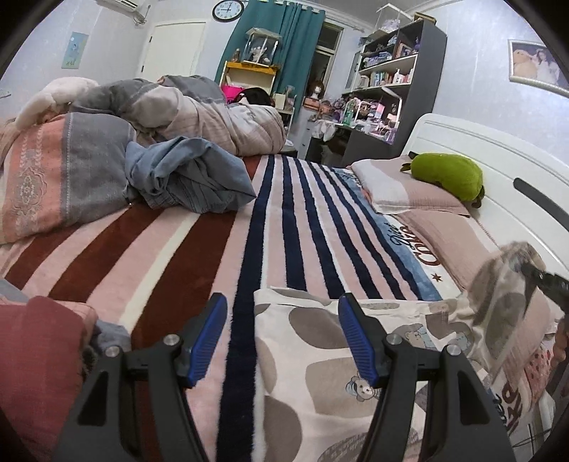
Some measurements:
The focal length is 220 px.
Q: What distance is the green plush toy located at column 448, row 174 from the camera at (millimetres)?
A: Depth: 681 millimetres.
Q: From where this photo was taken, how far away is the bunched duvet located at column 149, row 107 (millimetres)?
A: Around 399 millimetres.
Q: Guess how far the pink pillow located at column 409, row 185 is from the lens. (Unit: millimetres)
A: Estimated at 764 millimetres.
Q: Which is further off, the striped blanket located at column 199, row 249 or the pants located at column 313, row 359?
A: The striped blanket sits farther back.
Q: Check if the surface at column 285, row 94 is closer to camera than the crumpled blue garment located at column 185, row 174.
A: No.
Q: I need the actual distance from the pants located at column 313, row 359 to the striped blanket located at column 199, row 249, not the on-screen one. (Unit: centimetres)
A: It comes to 23.9 centimetres.
